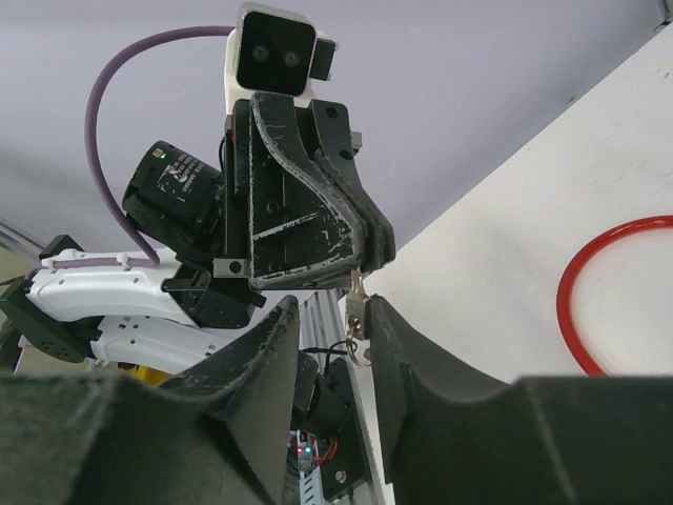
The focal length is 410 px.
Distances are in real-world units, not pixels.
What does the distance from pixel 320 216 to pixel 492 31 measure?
0.621 meters

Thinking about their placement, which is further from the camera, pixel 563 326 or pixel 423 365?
pixel 563 326

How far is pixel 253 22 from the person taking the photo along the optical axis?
0.217 m

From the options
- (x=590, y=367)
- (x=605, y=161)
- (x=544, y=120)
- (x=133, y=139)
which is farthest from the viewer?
(x=544, y=120)

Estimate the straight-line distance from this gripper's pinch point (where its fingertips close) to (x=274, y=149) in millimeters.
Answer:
79

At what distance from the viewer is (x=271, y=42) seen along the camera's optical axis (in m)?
0.226

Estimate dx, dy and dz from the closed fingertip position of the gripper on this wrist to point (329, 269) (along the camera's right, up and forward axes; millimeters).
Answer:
(-2, 12, 3)

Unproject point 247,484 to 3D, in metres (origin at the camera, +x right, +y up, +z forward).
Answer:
(-0.016, -0.040, 0.070)

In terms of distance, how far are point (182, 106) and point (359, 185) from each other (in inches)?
20.89

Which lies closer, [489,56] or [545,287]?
[545,287]

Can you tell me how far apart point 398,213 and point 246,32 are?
1.888 ft

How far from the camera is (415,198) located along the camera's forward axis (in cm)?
75.8

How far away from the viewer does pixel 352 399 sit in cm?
56.0

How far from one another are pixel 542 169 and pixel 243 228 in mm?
517

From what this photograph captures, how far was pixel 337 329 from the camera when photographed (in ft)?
2.286

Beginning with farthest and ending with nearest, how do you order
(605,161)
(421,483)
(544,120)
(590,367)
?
1. (544,120)
2. (605,161)
3. (590,367)
4. (421,483)

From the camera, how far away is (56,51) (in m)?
0.535

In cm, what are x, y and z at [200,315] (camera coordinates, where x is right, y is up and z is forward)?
(-11.4, -4.9, 33.7)

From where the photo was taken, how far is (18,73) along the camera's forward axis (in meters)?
0.543

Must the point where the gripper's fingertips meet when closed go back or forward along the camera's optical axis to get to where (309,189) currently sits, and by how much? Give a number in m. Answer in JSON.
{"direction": "forward", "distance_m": 0.025}

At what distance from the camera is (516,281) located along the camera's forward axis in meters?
0.496

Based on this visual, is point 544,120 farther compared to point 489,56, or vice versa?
point 544,120

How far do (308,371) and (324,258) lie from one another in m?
0.375

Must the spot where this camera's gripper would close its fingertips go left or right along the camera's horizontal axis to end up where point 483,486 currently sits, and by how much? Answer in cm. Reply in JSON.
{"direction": "right", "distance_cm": 1.7}

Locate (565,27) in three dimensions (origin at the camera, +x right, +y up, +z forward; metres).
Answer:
(0.358, 0.359, 0.638)

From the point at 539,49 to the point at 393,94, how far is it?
246 mm

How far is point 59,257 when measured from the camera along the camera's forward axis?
409 millimetres
